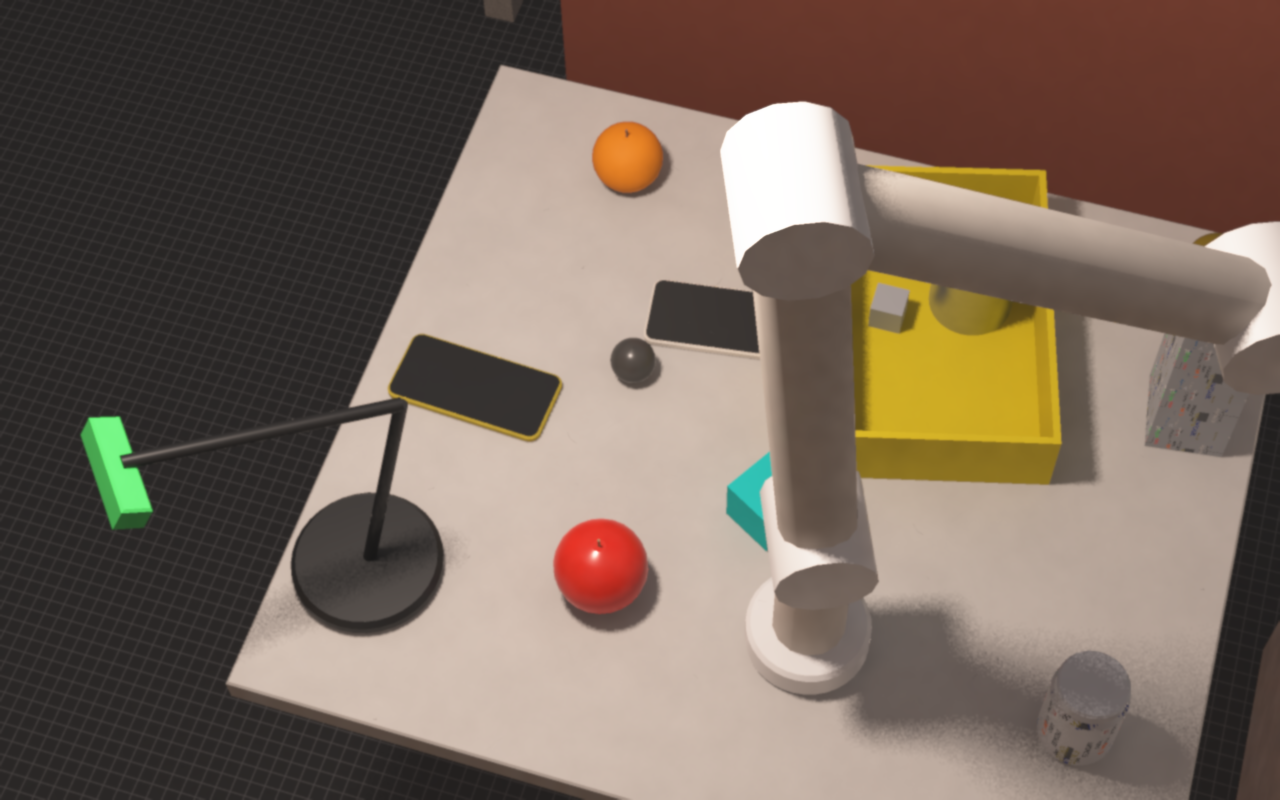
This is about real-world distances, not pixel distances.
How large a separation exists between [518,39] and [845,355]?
2001mm

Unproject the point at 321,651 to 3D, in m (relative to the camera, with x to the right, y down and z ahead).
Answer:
(-0.279, 0.220, 1.864)

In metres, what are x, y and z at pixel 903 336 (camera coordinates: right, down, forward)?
(0.250, -0.060, 2.017)

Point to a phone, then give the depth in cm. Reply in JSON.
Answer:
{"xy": [475, 387], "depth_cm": 199.1}

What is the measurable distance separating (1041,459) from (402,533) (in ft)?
1.88

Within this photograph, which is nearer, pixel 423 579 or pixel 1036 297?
pixel 1036 297

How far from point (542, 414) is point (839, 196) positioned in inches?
29.62

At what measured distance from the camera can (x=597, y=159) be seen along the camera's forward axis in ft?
6.82

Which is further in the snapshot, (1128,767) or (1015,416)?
(1015,416)

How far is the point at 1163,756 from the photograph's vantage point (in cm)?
179.9

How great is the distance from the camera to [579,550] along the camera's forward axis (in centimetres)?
182.7

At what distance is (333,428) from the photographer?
9.747ft

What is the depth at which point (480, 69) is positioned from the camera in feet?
10.82

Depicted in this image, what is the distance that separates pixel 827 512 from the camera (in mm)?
1594

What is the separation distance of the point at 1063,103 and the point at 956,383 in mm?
465

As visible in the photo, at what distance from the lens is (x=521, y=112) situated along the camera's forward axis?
2168 mm

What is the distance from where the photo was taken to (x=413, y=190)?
3.18 m

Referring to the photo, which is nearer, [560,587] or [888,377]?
[560,587]

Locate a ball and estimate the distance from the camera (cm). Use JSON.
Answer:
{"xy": [633, 360], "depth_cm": 196.6}
